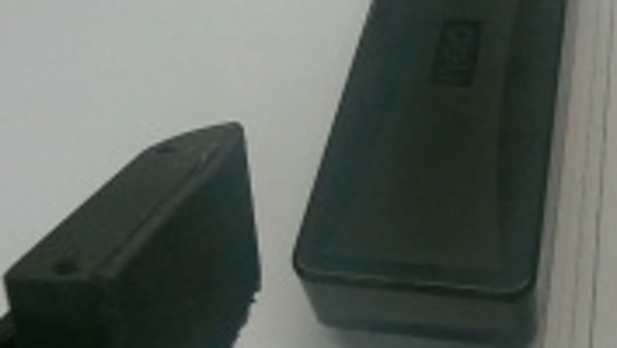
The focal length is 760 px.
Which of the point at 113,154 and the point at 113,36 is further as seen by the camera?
the point at 113,36

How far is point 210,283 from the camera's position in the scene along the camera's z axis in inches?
3.54

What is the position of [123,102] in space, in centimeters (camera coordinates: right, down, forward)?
(-5.2, -2.1, 24.0)

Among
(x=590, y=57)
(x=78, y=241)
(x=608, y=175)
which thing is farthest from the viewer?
(x=590, y=57)

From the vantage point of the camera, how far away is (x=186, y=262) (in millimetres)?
85

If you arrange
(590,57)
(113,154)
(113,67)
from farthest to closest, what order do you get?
(113,67)
(113,154)
(590,57)

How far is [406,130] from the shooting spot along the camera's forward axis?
170mm

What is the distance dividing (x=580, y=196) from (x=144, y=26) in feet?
0.491

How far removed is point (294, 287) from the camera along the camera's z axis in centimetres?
19.1

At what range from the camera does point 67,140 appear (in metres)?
0.236

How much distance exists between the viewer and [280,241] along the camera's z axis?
200 millimetres

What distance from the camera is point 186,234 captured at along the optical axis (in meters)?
0.085

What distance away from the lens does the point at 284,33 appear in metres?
0.243

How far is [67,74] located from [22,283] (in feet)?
0.620

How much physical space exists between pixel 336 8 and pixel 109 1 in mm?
76

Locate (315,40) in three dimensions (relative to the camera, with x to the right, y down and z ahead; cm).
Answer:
(0.3, -4.1, 23.8)

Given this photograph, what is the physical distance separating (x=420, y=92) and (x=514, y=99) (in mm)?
22

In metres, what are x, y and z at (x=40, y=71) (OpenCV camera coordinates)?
(-0.079, -0.032, 0.255)

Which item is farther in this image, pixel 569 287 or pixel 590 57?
pixel 590 57

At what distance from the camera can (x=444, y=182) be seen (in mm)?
160

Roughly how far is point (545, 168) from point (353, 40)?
9.5cm

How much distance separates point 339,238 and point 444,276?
0.078ft

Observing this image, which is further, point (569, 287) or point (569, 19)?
point (569, 19)
